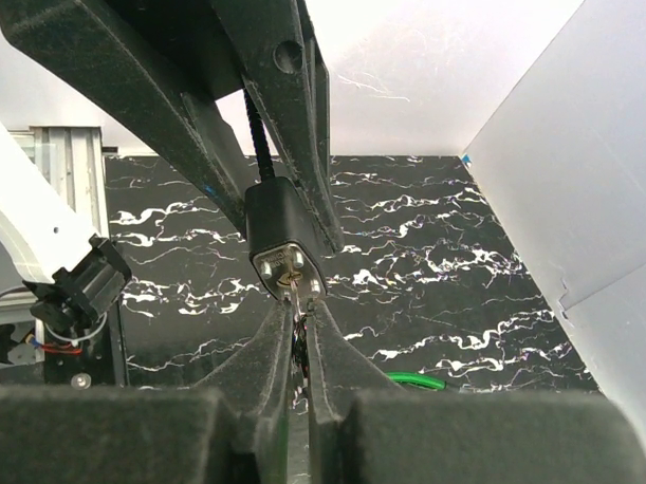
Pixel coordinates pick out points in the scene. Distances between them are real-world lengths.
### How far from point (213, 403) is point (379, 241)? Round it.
29 inches

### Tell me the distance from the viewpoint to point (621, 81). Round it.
28 inches

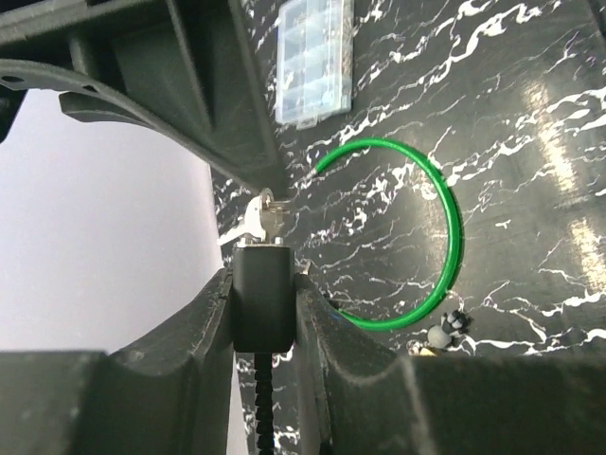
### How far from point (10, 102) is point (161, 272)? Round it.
25 inches

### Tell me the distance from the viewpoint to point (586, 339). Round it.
16 inches

